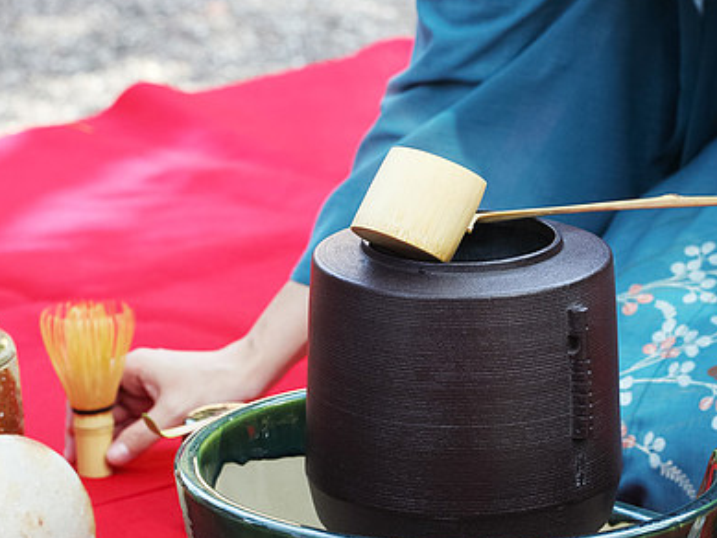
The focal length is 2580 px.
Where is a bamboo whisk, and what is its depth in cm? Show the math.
Position in the image: (89, 371)
Edge pixels: (85, 301), (93, 476)
Size in the image = sqrt((93 - 85)^2 + (476 - 301)^2) = 175 px
True size: about 12.4 cm
Distance from the camera = focal length * true size / size in the image = 2580 * 12.4 / 175 = 182.8 cm
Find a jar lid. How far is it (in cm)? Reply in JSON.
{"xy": [15, 524], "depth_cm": 159.9}
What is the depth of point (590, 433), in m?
1.354
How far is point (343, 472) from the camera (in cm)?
136.2
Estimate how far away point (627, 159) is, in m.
1.985
